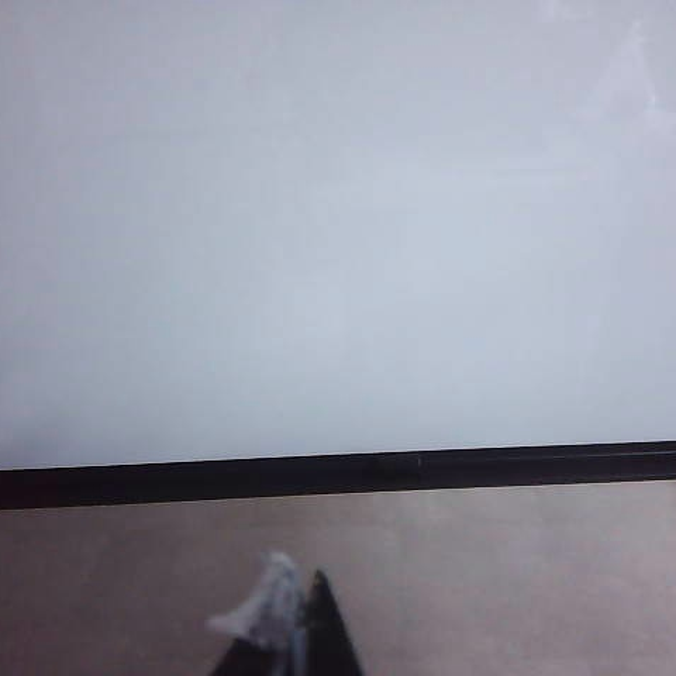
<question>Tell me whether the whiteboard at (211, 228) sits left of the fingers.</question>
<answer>Yes</answer>
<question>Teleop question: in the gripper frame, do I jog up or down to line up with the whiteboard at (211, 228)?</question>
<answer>Down</answer>
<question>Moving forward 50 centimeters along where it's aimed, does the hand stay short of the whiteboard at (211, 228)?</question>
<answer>No</answer>
